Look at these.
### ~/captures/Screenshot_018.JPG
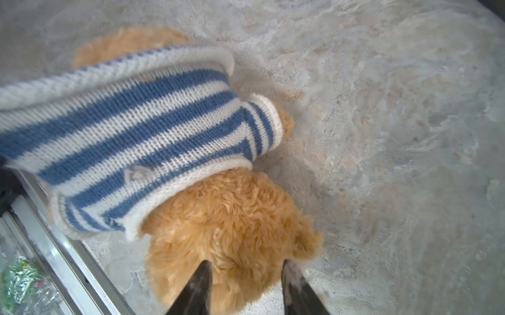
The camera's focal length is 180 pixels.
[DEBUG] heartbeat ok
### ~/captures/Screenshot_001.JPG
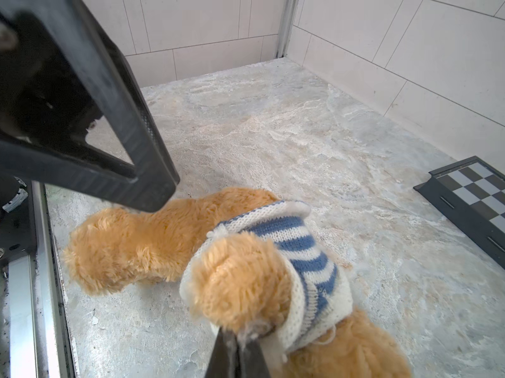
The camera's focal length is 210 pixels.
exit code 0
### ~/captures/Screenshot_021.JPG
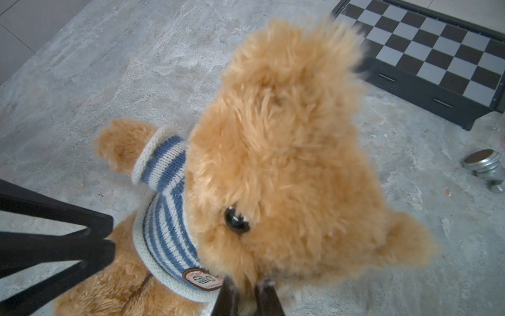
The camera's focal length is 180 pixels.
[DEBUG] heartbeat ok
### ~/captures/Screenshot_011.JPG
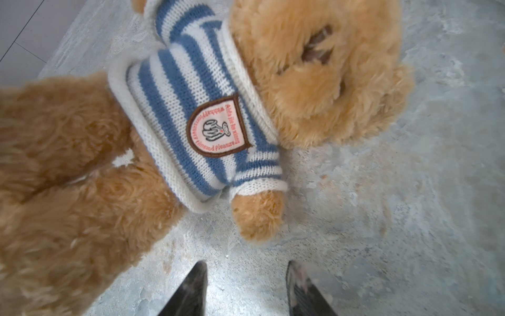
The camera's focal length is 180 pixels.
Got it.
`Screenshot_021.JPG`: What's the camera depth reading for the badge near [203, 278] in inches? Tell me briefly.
5.1 inches or so.

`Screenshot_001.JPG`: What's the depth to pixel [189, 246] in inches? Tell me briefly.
5.9 inches or so.

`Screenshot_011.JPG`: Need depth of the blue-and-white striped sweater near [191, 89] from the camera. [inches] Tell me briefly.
Roughly 4.1 inches.

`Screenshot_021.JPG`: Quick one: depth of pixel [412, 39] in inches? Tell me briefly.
About 10.1 inches from the camera.

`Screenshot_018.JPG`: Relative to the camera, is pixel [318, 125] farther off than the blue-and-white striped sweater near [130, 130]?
yes

